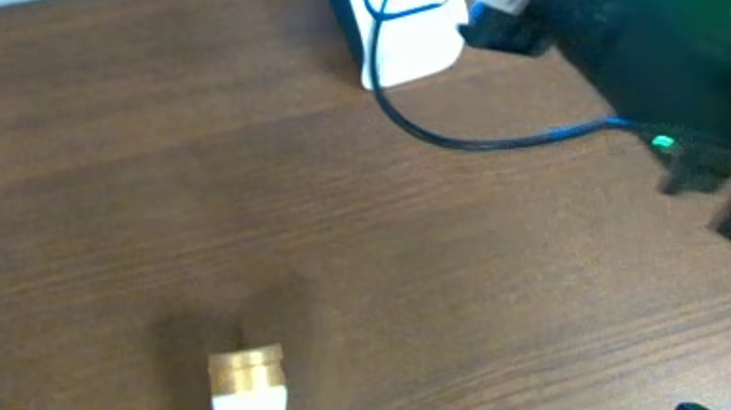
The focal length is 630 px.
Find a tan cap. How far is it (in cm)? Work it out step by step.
Location: (248, 372)
Edges: (211, 376), (279, 365)
Apparent size = √((279 - 211)² + (376 - 365)²) = 69 px
Real size ≈ 4.3 cm
Depth = focal length × real size / apparent size = 630 × 4.3 / 69 = 39.3 cm
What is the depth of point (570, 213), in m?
0.52
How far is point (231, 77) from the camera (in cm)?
50.4
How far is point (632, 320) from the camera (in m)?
0.50
